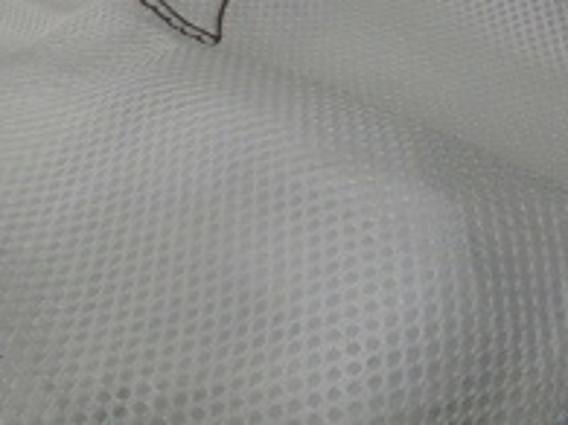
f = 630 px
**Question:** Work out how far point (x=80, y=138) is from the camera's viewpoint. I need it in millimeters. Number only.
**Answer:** 188

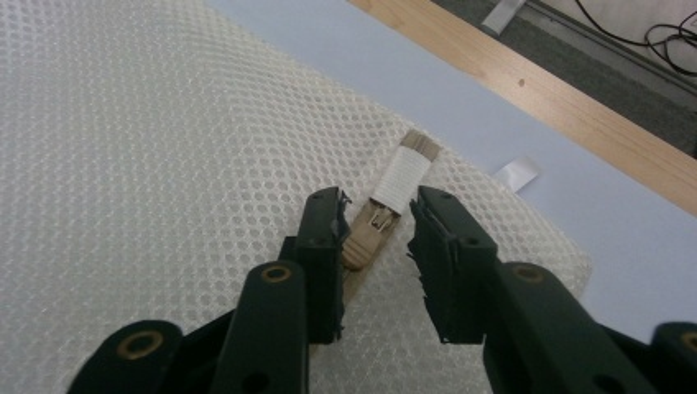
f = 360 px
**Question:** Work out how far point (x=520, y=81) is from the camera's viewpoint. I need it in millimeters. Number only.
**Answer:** 196

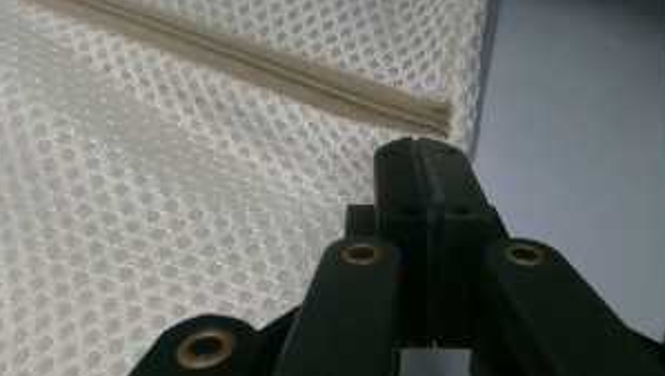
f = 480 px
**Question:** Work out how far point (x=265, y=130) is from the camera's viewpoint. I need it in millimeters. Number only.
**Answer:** 115

